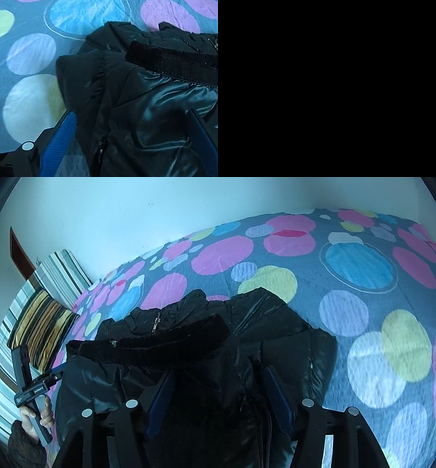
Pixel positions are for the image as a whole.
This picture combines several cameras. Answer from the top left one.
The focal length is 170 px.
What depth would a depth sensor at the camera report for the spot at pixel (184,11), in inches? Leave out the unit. 12.7
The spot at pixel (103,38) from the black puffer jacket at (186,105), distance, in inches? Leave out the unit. 5.1
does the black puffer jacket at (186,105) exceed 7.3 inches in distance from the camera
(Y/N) N.
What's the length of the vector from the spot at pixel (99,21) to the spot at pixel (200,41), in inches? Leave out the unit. 6.9
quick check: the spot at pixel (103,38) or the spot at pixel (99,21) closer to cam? spot at pixel (103,38)
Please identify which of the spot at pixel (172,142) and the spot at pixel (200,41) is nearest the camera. spot at pixel (172,142)
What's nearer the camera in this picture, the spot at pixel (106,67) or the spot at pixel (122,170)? spot at pixel (122,170)
